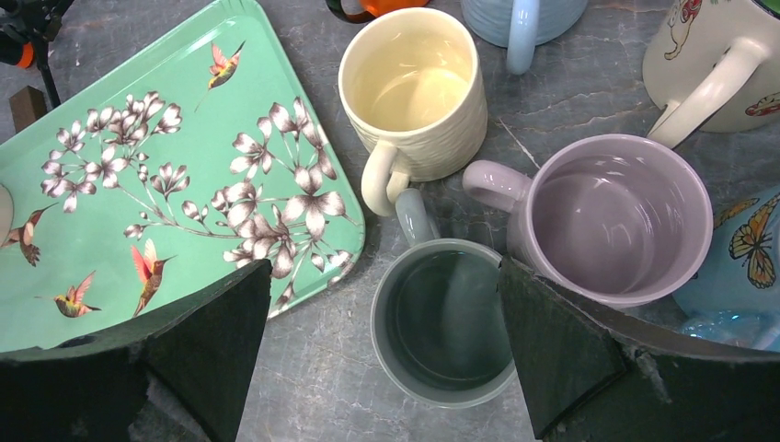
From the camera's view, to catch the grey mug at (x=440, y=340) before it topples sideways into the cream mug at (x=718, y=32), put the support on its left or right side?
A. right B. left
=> A
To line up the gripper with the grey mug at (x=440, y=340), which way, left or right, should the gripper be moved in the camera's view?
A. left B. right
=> B
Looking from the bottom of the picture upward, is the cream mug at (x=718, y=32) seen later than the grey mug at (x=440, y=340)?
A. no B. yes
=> B
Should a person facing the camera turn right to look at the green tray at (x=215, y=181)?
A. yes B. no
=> A
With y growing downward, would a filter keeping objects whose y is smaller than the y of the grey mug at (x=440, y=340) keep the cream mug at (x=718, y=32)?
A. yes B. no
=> A
